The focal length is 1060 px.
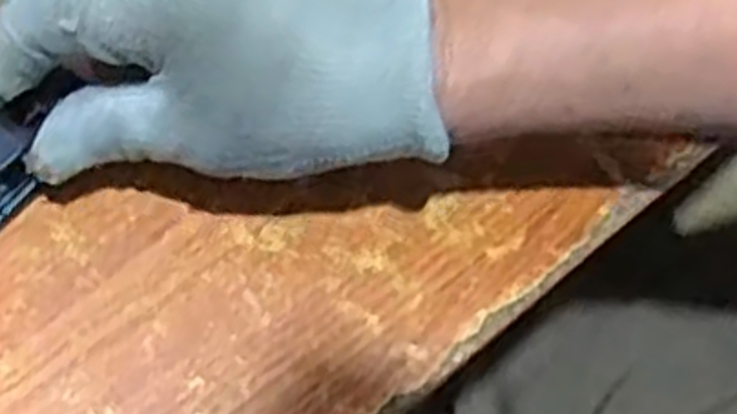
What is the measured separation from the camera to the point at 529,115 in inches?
11.93

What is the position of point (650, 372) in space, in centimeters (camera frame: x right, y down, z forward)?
(12.2, 7.3, 49.3)

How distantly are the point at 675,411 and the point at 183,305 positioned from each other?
9.67 inches

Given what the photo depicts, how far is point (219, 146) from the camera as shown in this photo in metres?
0.29

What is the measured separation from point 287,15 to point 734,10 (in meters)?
0.12

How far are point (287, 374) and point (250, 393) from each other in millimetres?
12

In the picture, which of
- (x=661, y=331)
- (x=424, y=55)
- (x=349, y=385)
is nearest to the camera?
(x=424, y=55)

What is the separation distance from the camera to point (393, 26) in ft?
0.95

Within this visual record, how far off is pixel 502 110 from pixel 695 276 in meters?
0.32

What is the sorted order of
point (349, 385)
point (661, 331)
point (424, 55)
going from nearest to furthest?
point (424, 55) → point (349, 385) → point (661, 331)

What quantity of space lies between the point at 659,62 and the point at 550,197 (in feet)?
0.24

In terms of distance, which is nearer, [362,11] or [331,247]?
[362,11]

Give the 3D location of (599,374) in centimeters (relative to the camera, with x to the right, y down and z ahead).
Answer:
(10.2, 7.5, 49.8)

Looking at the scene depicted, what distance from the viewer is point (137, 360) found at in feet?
1.05

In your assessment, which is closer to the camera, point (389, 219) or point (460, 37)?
point (460, 37)

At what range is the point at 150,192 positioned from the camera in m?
0.34

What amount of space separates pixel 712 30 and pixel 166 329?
178mm

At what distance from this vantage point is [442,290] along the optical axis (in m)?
0.34

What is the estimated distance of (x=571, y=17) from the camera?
0.29m

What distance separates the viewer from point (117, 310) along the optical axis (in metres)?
0.33

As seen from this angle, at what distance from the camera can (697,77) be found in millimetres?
303

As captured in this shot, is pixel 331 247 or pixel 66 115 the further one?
pixel 331 247

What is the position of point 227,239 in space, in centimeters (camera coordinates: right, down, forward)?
(-4.5, 1.1, 33.9)
